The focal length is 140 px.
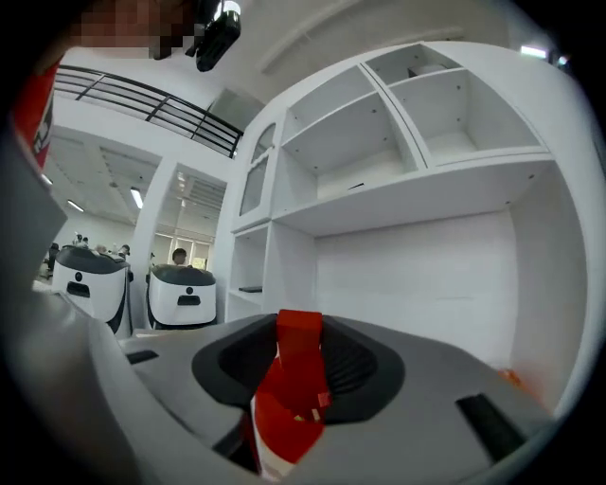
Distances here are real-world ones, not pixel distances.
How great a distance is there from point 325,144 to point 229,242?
3.866 ft

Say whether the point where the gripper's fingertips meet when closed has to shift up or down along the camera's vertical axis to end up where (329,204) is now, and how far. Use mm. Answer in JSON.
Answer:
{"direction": "up", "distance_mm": 132}

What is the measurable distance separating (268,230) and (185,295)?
0.889m

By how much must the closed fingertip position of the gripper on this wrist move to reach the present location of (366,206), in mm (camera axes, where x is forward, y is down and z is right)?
(192, -129, 146)

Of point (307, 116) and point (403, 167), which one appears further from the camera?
point (307, 116)

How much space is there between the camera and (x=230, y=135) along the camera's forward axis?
214.3 cm

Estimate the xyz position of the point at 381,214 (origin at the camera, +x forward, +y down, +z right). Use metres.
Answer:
(0.333, -0.065, 0.194)

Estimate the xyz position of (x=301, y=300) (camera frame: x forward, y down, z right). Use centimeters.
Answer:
(46.8, 20.8, -0.9)

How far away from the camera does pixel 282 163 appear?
18.84 inches

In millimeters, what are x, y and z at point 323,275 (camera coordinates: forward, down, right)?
(535, 134, 73)

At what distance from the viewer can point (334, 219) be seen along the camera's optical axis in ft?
1.258

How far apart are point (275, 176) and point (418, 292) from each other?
56.0cm

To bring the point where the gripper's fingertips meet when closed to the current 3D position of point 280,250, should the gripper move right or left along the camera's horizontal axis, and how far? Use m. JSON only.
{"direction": "left", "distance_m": 0.065}

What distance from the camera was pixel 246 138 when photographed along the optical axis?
1.932 meters

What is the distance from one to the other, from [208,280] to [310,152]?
1.101 meters

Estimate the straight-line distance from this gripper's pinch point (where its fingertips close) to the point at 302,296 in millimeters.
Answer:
392

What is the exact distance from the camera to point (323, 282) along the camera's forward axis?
52.7 centimetres

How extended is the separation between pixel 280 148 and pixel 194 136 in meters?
2.511

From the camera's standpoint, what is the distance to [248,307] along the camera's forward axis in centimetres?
56.8

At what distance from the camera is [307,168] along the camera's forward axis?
0.585 m

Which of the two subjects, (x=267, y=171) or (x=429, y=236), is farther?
(x=267, y=171)

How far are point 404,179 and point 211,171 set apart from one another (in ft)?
7.517

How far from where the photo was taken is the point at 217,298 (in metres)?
1.233

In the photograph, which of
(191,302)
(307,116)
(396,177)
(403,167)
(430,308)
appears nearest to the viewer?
(396,177)

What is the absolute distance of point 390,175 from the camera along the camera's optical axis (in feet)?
1.404

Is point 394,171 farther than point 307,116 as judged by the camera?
No

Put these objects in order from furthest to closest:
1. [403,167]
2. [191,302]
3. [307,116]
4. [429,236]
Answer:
[191,302] > [307,116] > [403,167] > [429,236]
